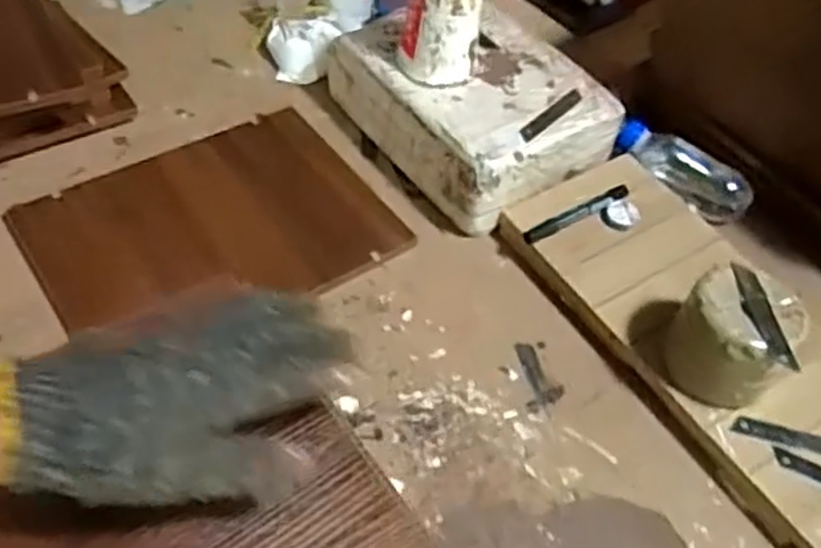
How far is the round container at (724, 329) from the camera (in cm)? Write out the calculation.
Edges: (777, 281), (697, 401)
Actual size ≈ 11.9 cm
Apparent size = √((777 - 697)² + (401 - 281)²) = 144 px
Focal length ≈ 820 px
Depth = focal length × actual size / apparent size = 820 × 11.9 / 144 = 67.8 cm
